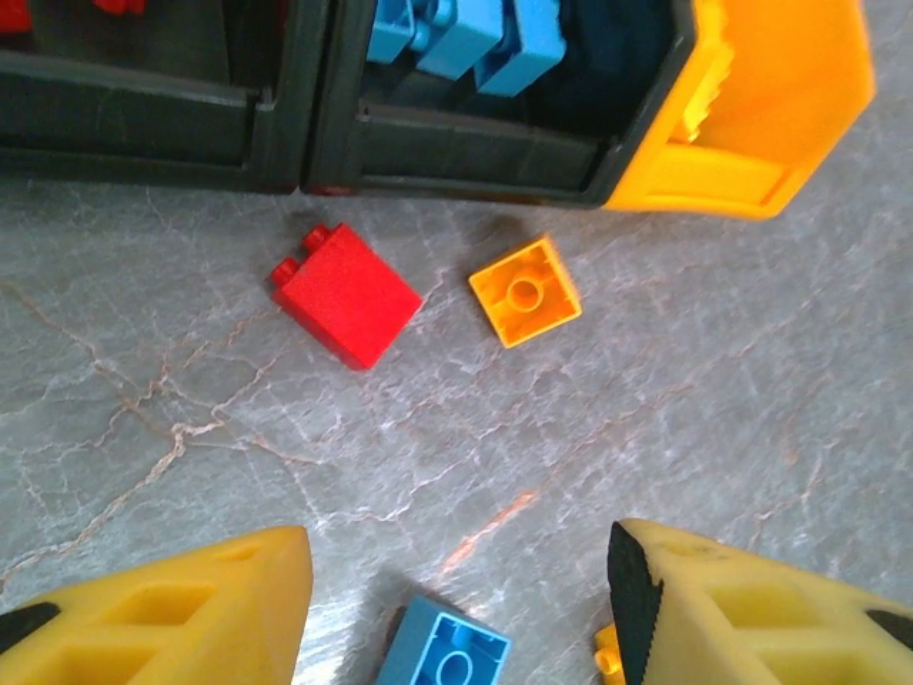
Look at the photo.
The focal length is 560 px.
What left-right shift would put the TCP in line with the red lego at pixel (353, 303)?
0.03 m left.
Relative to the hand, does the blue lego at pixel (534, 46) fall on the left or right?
Right.
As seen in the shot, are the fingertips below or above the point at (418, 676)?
Above.
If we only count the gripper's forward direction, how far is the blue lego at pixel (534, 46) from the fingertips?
0.16 m.
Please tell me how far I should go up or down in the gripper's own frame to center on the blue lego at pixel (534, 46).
0.08 m up.
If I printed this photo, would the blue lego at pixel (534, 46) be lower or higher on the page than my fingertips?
Higher.
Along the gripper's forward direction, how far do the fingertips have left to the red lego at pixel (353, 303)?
0.10 m.
